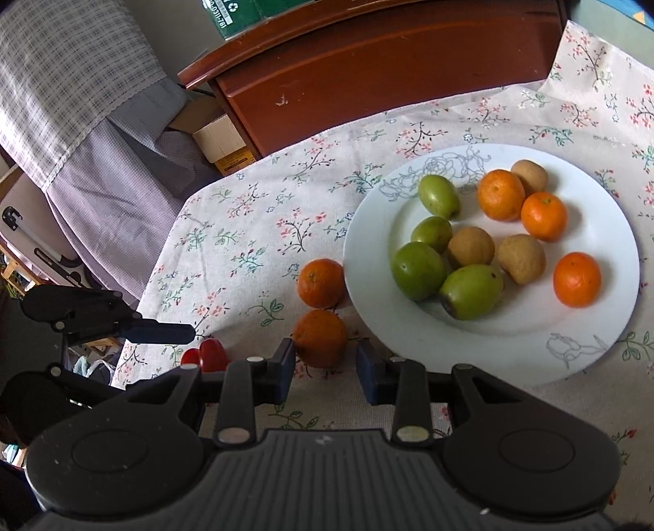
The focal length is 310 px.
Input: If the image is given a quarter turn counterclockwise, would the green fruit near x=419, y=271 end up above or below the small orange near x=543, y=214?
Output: below
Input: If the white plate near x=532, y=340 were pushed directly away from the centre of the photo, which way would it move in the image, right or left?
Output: right
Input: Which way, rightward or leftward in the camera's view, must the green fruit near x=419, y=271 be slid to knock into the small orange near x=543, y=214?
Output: rightward
